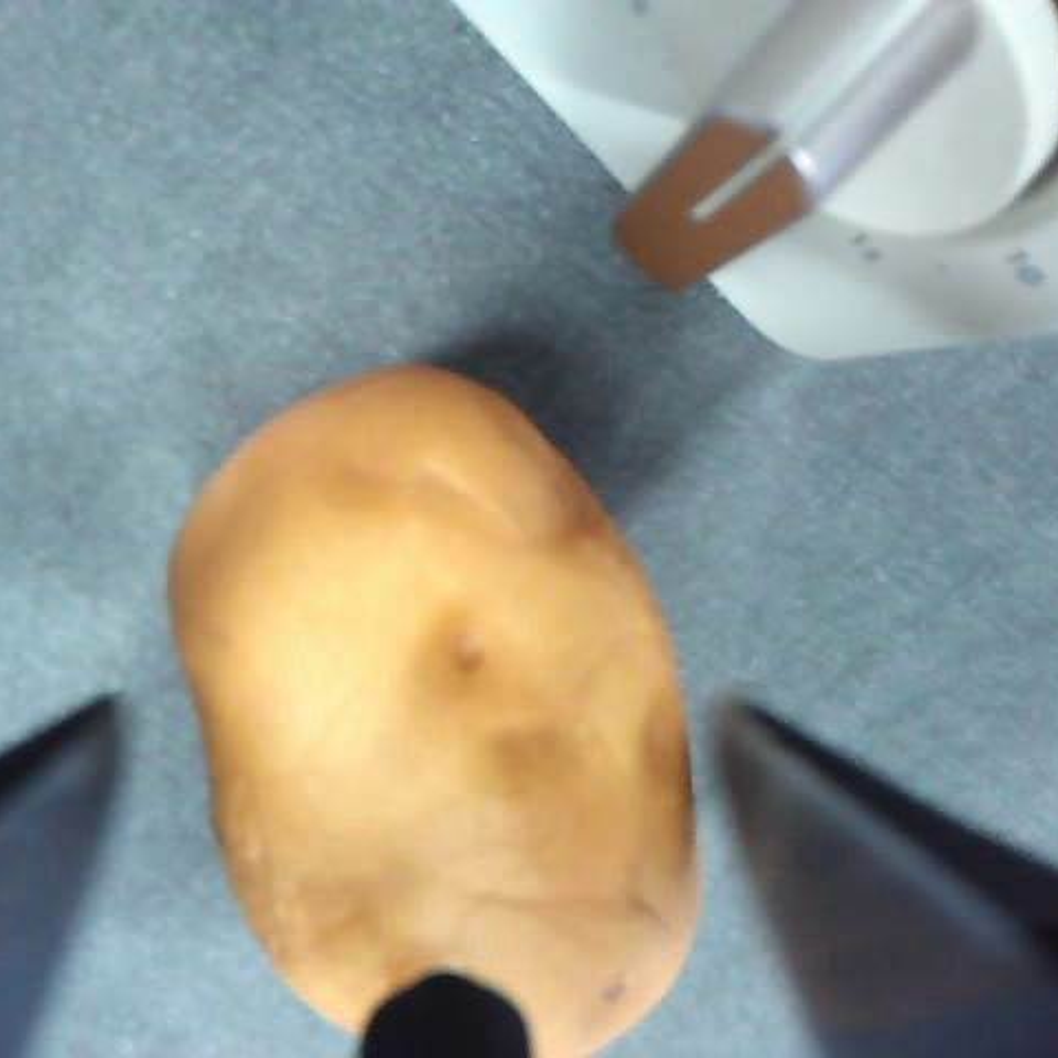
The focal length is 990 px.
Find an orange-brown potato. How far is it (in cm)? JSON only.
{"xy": [437, 686], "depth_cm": 10.3}
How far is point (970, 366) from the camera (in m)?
0.17
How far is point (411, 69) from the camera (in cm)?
15.0
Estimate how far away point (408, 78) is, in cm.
15.0
